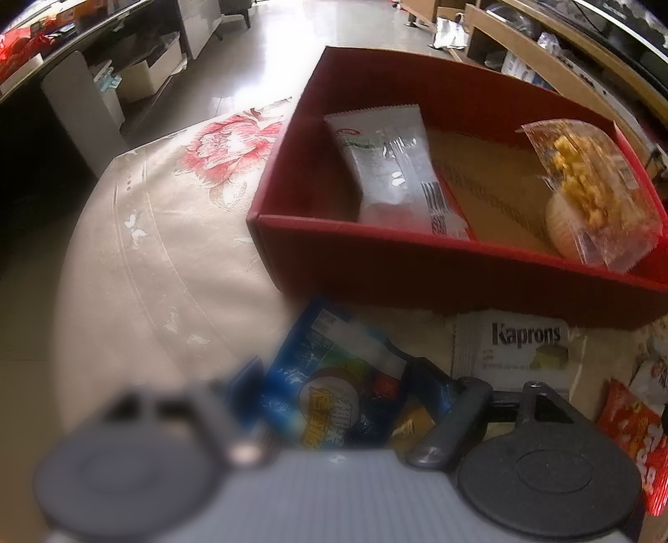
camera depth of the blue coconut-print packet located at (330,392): 12.9cm.
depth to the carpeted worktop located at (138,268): 17.9cm.
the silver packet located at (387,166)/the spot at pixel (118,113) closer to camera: The silver packet located at (387,166).
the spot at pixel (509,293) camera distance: 13.1cm.
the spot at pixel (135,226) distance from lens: 19.3cm.
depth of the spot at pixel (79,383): 14.6cm.
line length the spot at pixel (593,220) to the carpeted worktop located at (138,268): 28.6cm.
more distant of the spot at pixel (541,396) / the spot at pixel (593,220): The spot at pixel (593,220).
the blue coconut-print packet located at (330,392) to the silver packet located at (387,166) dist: 12.6cm.
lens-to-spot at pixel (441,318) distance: 16.6cm.
